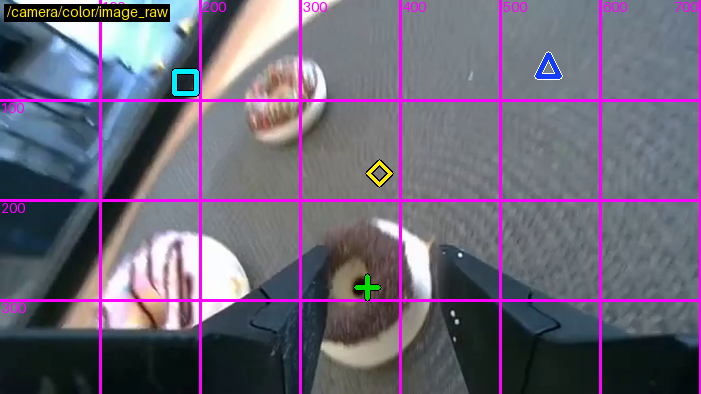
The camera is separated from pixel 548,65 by 6.1 inches.
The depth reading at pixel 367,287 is 4.8 inches.
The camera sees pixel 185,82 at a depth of 11.2 inches.
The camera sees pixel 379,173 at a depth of 6.8 inches.
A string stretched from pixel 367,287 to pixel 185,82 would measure 9.8 inches.
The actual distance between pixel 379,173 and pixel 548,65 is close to 3.5 inches.
